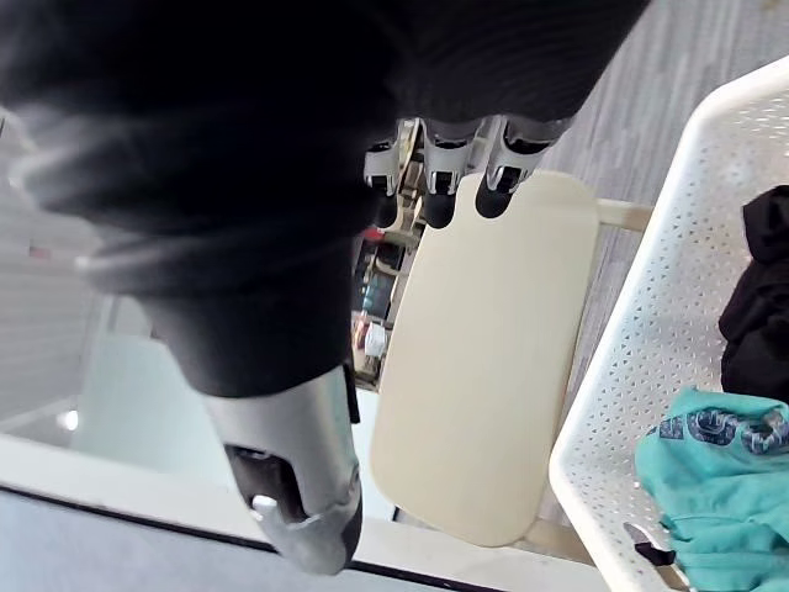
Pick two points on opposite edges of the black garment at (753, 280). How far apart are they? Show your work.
Real size ≈ 15.3 cm
Edges: (753, 200), (753, 395)
Size in the image = 395 - 200 = 195 px
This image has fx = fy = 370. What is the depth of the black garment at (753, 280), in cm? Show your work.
Distance = focal length × real size / size in the image = 370 × 15.3 / 195 = 29.0 cm
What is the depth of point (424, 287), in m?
0.46
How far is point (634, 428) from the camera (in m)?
0.35
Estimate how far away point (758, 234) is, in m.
0.27
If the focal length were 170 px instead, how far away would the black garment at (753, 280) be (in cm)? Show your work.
Distance = focal length × real size / size in the image = 170 × 15.3 / 195 = 13.3 cm
